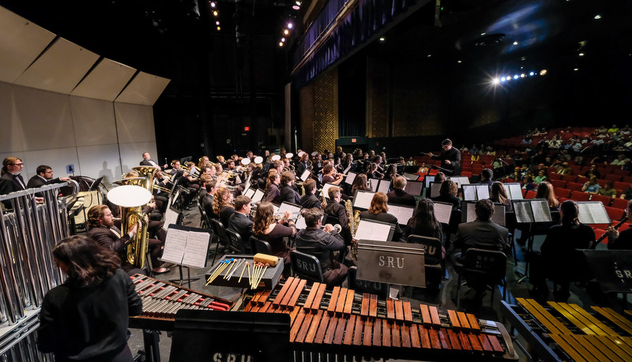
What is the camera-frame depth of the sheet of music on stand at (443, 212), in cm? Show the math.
Edge pixels: (443, 203), (443, 223)
Actual size across the view: about 33.9 cm
Apparent size = 223 - 203 = 20 px
Focal length: about 300 px
Depth = focal length * actual size / apparent size = 300 * 33.9 / 20 = 508.5 cm
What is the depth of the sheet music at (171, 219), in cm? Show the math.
Edge pixels: (171, 209), (166, 231)
Actual size across the view: about 34.2 cm
Apparent size = sqrt((171 - 166)^2 + (231 - 209)^2) = 23 px
Depth = focal length * actual size / apparent size = 300 * 34.2 / 23 = 446.1 cm
